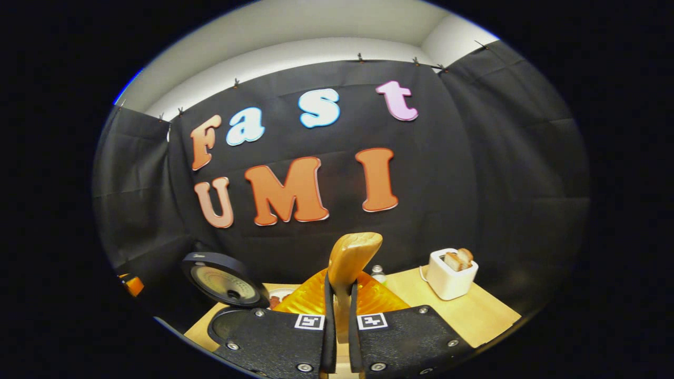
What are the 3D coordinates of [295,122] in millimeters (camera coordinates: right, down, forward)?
(-203, -376, 709)

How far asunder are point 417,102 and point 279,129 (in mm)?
726

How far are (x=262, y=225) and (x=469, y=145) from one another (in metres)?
1.212

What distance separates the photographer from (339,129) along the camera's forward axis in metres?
0.711

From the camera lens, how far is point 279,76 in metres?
0.684

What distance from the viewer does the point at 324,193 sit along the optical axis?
739 mm

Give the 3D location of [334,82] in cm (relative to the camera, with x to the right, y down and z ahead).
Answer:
(-2.4, -64.9, 68.7)

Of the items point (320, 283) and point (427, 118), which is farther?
point (427, 118)

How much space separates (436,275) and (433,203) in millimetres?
396

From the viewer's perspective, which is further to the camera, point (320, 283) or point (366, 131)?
point (366, 131)

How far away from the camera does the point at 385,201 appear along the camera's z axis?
74.3cm

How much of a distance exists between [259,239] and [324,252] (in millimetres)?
342

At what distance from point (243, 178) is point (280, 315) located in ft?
2.675

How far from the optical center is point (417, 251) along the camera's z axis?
0.761 meters

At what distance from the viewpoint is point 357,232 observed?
0.758 meters

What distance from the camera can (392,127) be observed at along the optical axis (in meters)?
0.709

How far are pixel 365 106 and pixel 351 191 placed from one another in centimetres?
47.5

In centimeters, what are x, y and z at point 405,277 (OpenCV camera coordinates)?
(32.1, 45.9, 67.2)

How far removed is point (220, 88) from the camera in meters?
0.672

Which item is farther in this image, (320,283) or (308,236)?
(308,236)

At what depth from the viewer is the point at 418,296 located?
1.627ft
